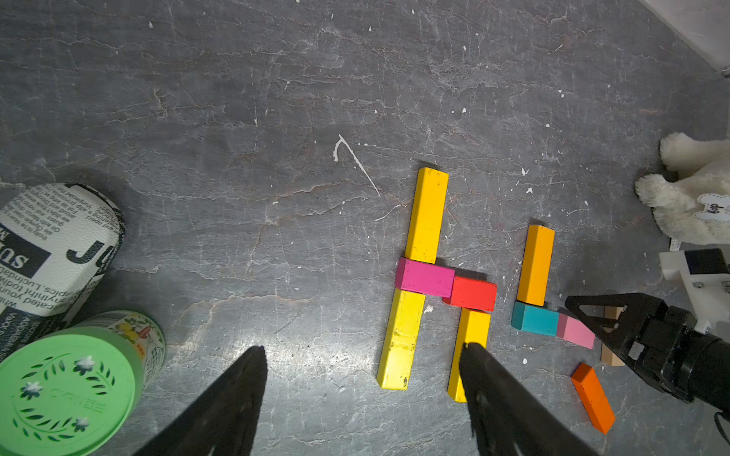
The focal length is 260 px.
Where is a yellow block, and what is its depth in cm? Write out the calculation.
Location: (541, 236)
Edge pixels: (529, 303), (542, 226)
Size in pixels = sqrt((542 - 529)^2 + (303 - 226)^2) = 78 px
Physical size ≈ 9.0 cm
Distance from the camera = focal length * physical size / size in pixels = 260 * 9.0 / 78 = 30.0 cm
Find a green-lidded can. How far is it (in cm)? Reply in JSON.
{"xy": [74, 379], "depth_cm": 14.6}
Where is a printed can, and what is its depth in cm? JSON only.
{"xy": [62, 224], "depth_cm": 15.6}
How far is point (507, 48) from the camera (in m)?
0.321
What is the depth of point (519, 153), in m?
0.324
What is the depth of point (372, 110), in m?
0.261
